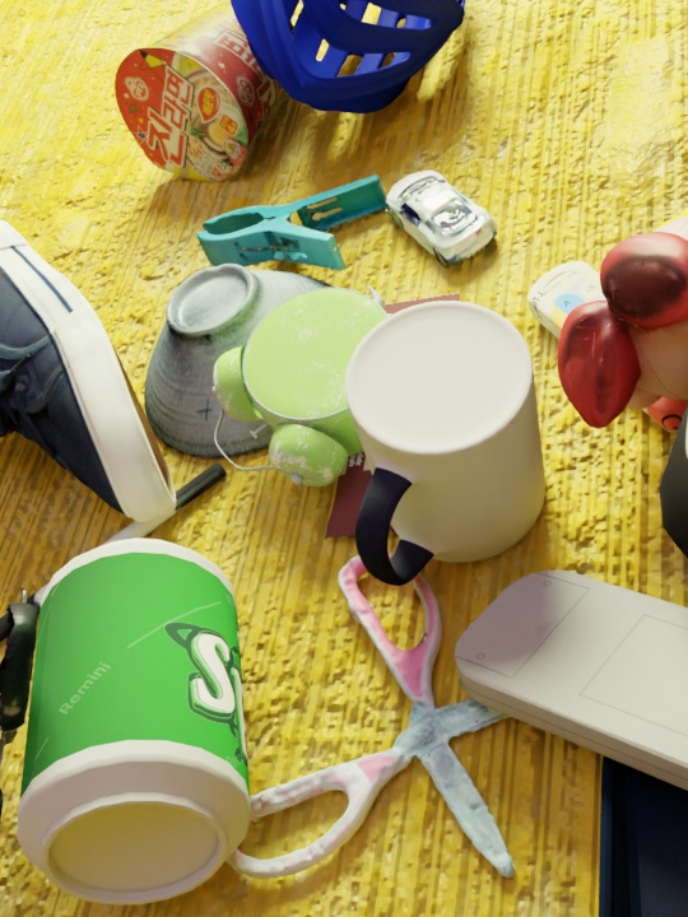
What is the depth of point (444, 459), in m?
0.476
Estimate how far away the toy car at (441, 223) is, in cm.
68.9
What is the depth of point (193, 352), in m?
0.630
